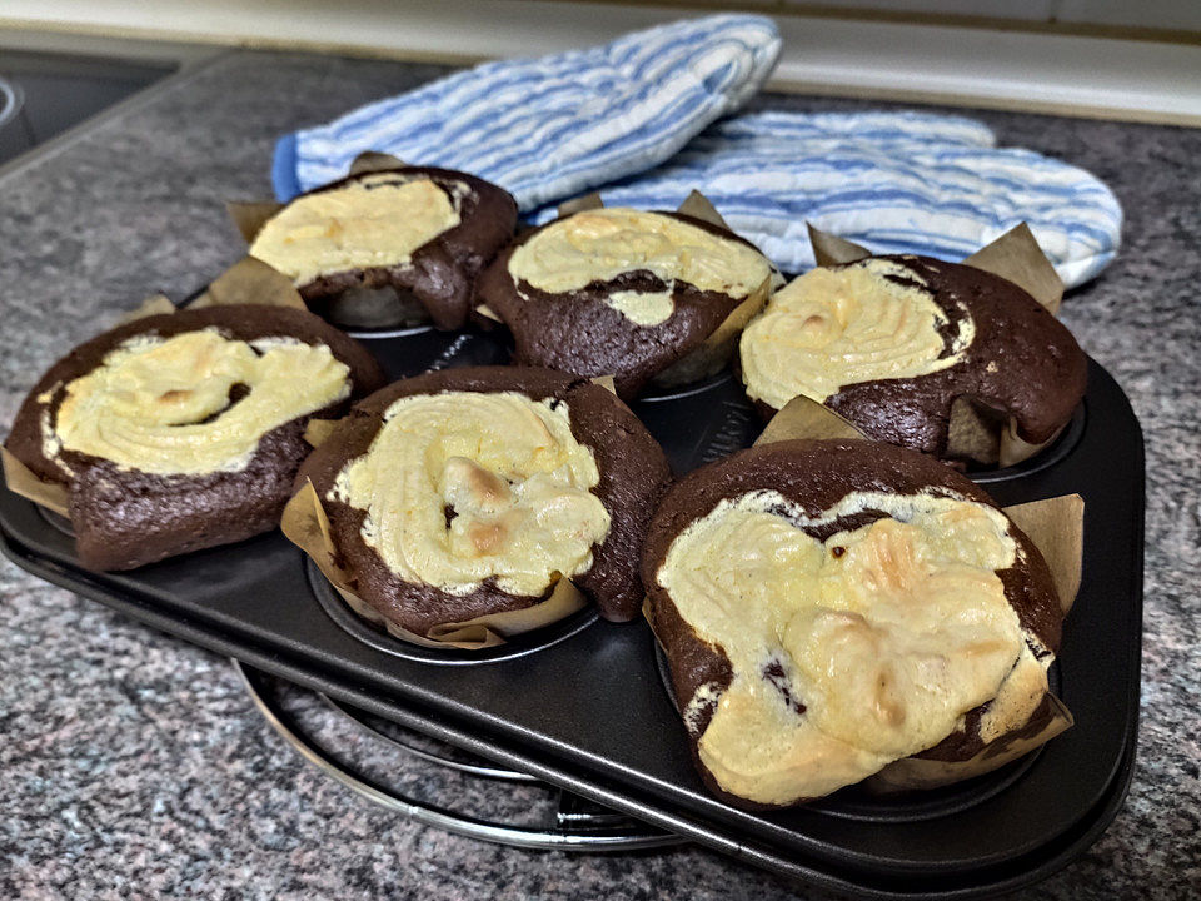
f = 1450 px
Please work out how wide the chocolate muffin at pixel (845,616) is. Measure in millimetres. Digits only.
92
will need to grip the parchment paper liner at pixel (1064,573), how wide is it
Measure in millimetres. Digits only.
100
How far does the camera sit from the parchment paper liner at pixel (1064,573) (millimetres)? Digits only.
346
